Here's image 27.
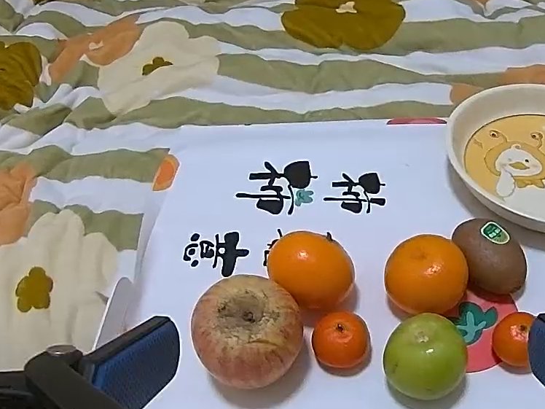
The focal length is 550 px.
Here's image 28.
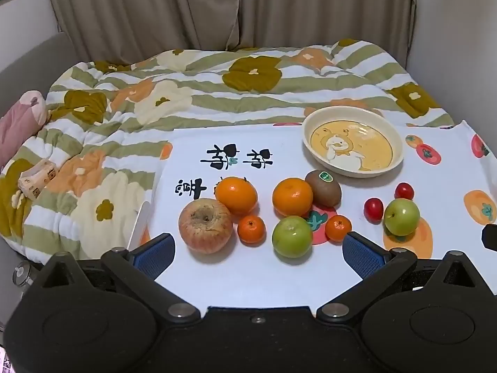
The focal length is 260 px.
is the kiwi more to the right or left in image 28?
Right
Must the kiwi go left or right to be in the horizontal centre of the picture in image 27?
Left
